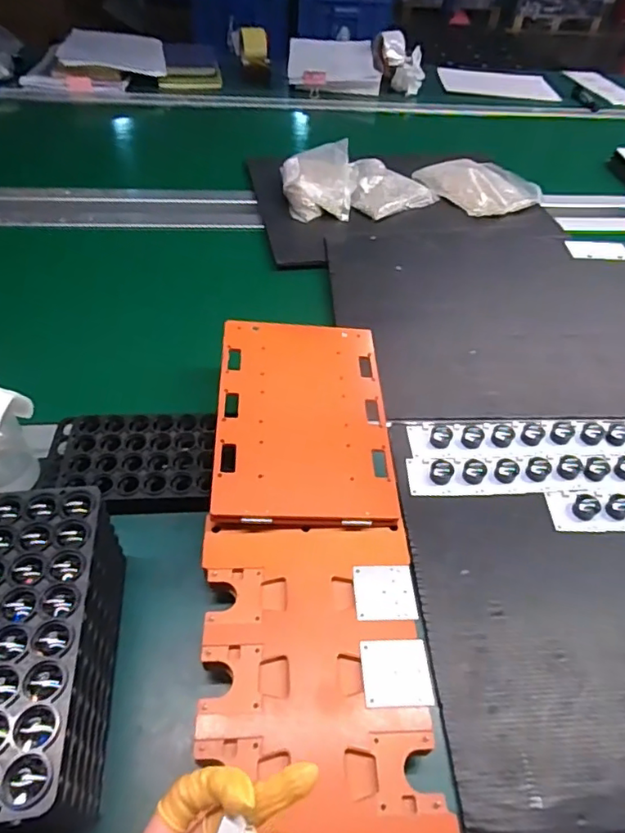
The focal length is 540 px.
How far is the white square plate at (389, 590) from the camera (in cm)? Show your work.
Endpoints: (353, 594), (415, 594)
Physical size ≈ 4.9 cm
Size in the image = 415 − 353 = 62 px
Distance from the camera = focal length × physical size ÷ size in the image = 540 × 4.9 ÷ 62 = 42.7 cm
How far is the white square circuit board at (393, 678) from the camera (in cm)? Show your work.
Endpoints: (362, 673), (430, 674)
Physical size ≈ 4.9 cm
Size in the image = √((430 − 362)² + (674 − 673)²) = 68 px
Distance from the camera = focal length × physical size ÷ size in the image = 540 × 4.9 ÷ 68 = 38.9 cm
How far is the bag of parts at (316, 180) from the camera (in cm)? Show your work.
Endpoints: (343, 139), (343, 221)
Physical size ≈ 13.7 cm
Size in the image = 221 − 139 = 82 px
Distance from the camera = focal length × physical size ÷ size in the image = 540 × 13.7 ÷ 82 = 90.2 cm
